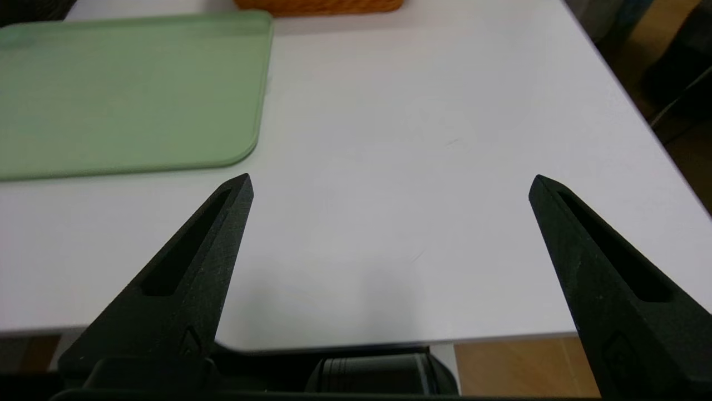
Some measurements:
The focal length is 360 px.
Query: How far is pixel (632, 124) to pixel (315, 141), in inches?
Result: Around 12.9 inches.
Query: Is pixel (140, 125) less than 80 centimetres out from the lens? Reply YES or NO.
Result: YES
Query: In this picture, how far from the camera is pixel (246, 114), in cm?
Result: Around 38.8 centimetres.
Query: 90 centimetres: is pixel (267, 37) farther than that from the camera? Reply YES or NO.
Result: NO
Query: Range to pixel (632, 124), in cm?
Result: That's 37.1 centimetres.
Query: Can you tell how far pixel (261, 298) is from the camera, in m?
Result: It's roughly 0.281 metres from the lens.
